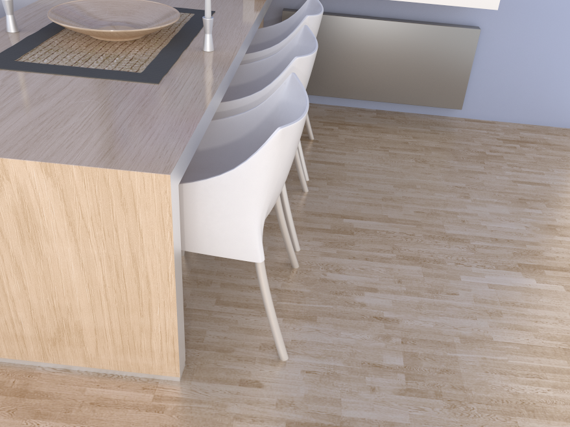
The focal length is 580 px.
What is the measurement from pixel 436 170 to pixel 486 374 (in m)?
1.40

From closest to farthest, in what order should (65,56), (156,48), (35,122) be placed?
(35,122), (65,56), (156,48)

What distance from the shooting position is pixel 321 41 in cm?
341

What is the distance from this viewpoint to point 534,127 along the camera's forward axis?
3.61 metres

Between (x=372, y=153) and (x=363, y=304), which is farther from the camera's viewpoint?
(x=372, y=153)

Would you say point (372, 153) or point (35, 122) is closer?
point (35, 122)

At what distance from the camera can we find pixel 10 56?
1.98 meters

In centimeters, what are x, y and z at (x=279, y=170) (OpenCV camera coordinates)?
(-2, -12, 158)

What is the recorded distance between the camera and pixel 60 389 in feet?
5.62

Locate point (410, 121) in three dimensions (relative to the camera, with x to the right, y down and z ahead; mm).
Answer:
(786, -575, 3562)

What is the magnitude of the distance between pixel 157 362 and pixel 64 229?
19.8 inches

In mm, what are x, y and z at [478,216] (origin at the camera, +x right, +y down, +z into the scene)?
(904, 12, 2669)

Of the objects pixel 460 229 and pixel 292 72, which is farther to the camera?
pixel 460 229

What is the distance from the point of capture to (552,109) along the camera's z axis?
358 centimetres

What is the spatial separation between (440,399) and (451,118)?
229 centimetres

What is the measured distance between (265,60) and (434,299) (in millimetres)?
1194

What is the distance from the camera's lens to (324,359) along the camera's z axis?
1.87 metres

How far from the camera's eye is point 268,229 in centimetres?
247

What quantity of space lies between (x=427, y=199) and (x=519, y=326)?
34.1 inches

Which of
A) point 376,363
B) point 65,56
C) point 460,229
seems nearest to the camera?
point 376,363

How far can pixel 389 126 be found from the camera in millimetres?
3475

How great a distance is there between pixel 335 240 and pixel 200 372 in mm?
883

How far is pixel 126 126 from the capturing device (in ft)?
5.19
